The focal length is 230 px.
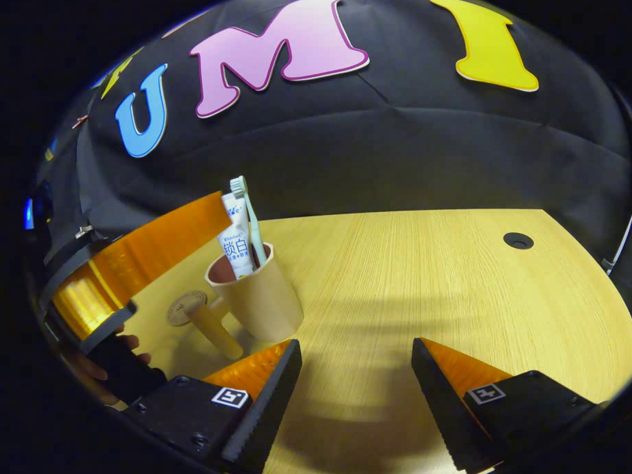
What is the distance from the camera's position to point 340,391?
143 millimetres

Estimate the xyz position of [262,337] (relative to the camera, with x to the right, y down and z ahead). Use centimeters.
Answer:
(-6.1, 12.0, 21.3)

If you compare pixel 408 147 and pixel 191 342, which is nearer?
pixel 191 342

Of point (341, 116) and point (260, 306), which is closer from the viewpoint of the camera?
point (260, 306)

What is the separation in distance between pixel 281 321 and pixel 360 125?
1.153ft

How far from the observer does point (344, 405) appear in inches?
5.07

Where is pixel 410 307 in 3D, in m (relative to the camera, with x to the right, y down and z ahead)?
(0.098, 0.085, 0.207)

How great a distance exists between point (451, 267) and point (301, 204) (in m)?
0.357

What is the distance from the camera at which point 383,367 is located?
0.154 meters

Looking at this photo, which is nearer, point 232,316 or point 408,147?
point 232,316

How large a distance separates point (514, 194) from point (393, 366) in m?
0.426

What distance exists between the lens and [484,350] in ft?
0.417

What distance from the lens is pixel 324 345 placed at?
7.71 inches

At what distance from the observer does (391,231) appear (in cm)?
36.6

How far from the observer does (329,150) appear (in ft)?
1.253

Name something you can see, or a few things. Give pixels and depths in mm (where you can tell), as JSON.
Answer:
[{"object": "wooden desktop", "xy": [434, 281], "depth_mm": 229}, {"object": "pale green toothbrush", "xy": [249, 215], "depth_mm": 225}, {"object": "round wooden coaster", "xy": [185, 309]}, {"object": "white toothpaste tube", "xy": [235, 242], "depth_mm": 213}, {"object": "beige cup", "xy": [262, 301], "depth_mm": 186}]

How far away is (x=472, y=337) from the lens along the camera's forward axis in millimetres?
144

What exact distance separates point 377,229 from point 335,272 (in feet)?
0.447
